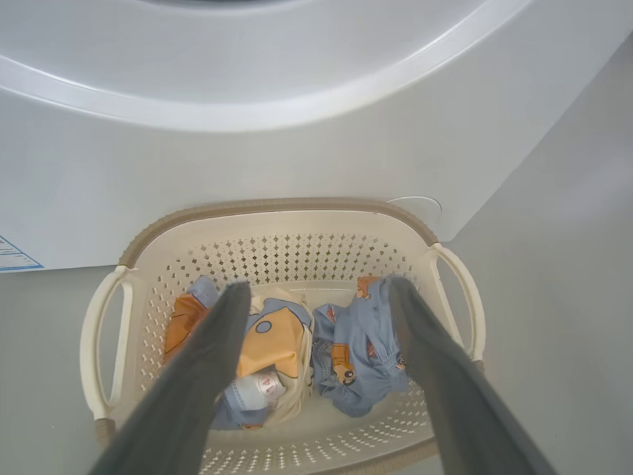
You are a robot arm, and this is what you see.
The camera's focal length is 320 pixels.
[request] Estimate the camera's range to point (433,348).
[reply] 7.4 cm, roughly.
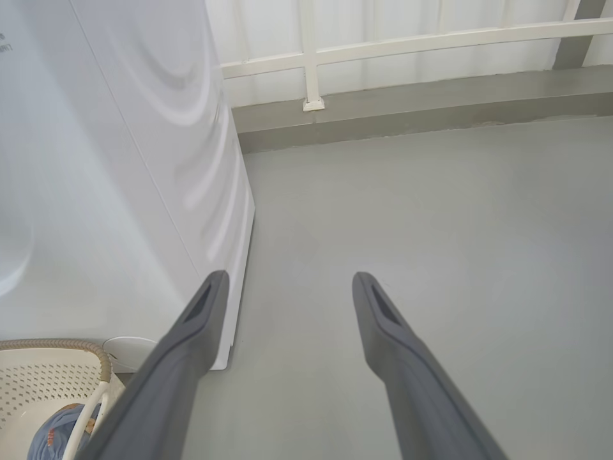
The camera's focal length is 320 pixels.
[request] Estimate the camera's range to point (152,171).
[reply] 30.5 cm, roughly.
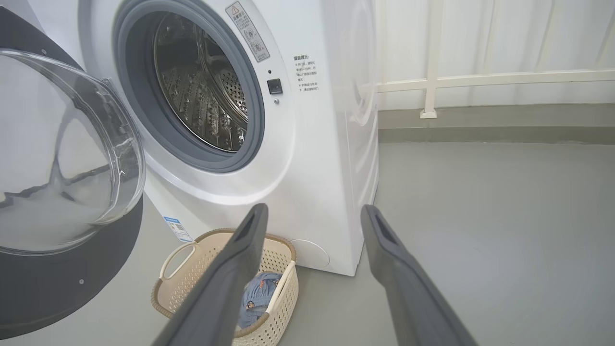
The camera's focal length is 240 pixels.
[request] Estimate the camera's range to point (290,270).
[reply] 47.7 cm, roughly.
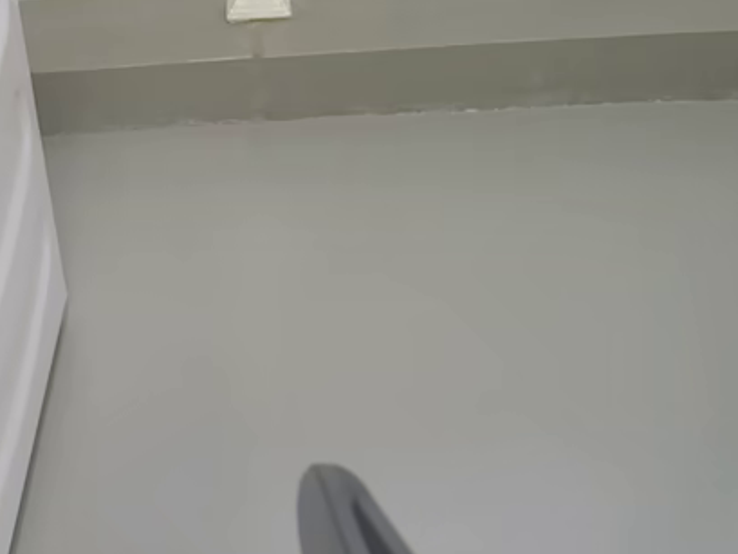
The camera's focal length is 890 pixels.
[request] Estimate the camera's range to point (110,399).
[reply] 65.0 cm, roughly.
